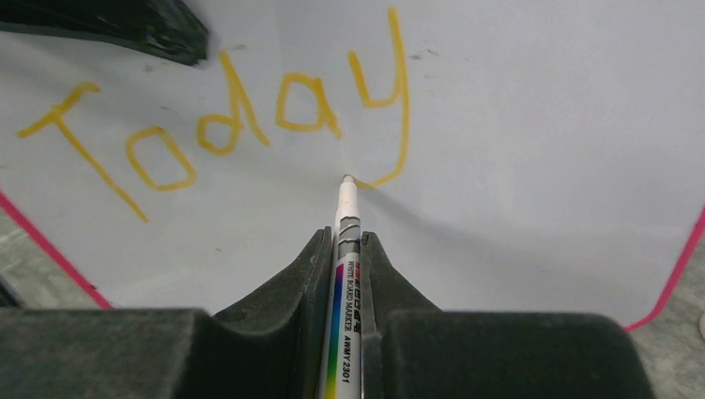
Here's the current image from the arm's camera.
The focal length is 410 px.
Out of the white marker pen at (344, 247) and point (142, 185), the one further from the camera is point (142, 185).
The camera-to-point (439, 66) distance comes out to 15.5cm.
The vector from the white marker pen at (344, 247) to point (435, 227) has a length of 8.6cm.
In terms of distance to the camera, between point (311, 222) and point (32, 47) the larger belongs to point (311, 222).
